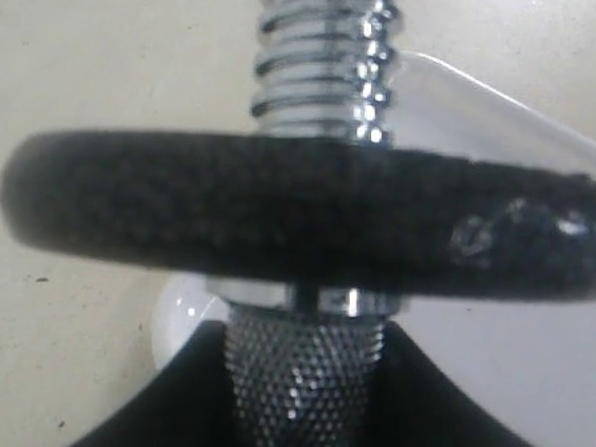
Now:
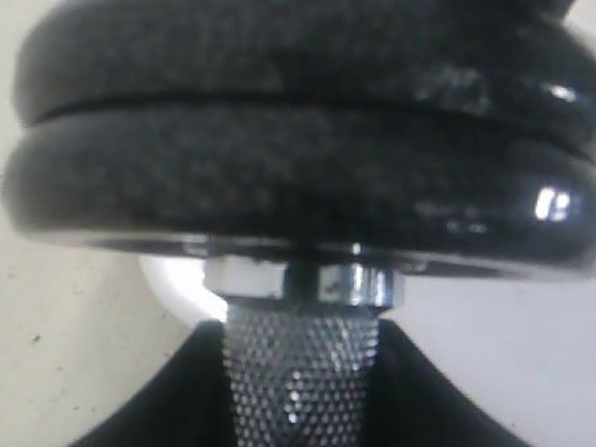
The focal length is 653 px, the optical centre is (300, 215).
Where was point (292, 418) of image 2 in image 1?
moved
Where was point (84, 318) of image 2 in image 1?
[105, 401]
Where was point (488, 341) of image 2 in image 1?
hidden
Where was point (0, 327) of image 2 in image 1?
[31, 411]
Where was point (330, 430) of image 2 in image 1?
moved
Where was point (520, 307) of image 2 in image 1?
[503, 385]
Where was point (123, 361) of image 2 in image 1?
hidden
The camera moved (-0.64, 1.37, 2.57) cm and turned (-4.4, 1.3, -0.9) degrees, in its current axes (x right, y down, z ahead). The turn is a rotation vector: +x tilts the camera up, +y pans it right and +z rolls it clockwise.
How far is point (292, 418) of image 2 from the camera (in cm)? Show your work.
In image 1: it moved, so can't triangulate
Estimated depth ~ 9.0 cm
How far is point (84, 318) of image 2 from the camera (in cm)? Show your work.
In image 1: (105, 401)
Lens distortion: small
With the camera's turn undone = (105, 401) rotated by (4.4, -1.3, 0.9) degrees = (90, 346)
Parallax in y = 346 - 318 = 28 px
Pixels from centre = 346 - 215 = 131 px
Depth = (focal length * move down - pixels from centre * move ahead) / parallax = (653 * 1.37 - 131 * 2.57) / 28 = (894.61 - 336.67) / 28 = 557.94 / 28 = 19.9 cm
